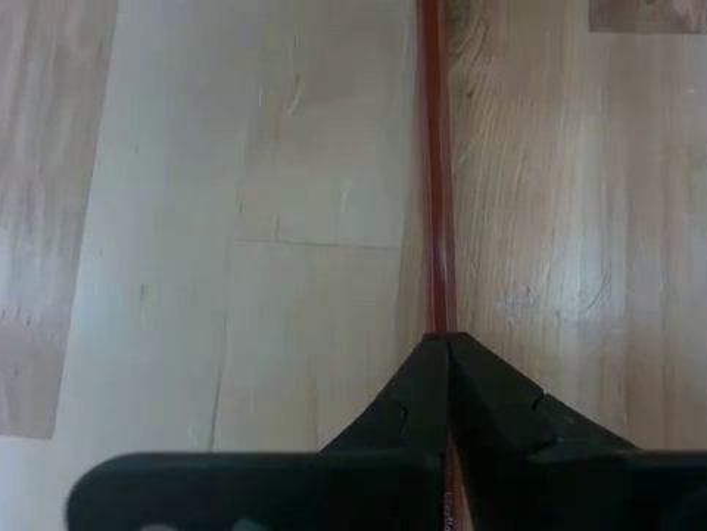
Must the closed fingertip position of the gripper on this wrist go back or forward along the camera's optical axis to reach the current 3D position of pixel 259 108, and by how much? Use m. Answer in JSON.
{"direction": "forward", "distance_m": 0.020}

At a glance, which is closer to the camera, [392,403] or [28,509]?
[392,403]

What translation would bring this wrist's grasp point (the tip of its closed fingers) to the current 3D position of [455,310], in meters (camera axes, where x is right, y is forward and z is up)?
(0.003, 0.004, 0.008)

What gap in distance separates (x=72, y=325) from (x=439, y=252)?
0.314ft

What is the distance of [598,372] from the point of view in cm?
10.4

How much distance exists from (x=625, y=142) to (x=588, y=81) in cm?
1.8

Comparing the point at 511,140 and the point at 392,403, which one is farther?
the point at 511,140

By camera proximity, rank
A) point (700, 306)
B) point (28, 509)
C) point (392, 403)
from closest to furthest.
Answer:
point (392, 403) < point (700, 306) < point (28, 509)

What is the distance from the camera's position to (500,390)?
74mm

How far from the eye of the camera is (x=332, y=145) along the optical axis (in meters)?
0.123

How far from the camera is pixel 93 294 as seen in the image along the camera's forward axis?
130mm

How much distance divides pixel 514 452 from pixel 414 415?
0.047ft

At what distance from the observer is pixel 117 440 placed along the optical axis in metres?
0.124

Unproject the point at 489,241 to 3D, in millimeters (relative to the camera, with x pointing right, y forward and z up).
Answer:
(33, 112, 6)

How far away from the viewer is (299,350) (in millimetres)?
118

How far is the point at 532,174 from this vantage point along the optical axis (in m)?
0.112

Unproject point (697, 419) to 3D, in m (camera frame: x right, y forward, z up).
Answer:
(0.077, 0.099, -0.034)

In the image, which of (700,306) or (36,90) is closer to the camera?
(700,306)

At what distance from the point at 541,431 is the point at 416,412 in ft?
0.057

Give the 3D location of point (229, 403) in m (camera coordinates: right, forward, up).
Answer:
(-0.030, 0.120, -0.034)

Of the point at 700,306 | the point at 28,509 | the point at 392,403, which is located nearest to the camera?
the point at 392,403

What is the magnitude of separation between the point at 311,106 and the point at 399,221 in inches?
1.50

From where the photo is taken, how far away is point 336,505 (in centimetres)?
3.6

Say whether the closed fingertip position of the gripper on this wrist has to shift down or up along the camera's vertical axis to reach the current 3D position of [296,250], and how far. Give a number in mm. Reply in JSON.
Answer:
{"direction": "up", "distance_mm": 23}

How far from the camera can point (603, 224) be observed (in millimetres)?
108

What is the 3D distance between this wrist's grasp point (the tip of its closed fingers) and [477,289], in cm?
1.6

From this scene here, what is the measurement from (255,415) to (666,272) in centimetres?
10.3
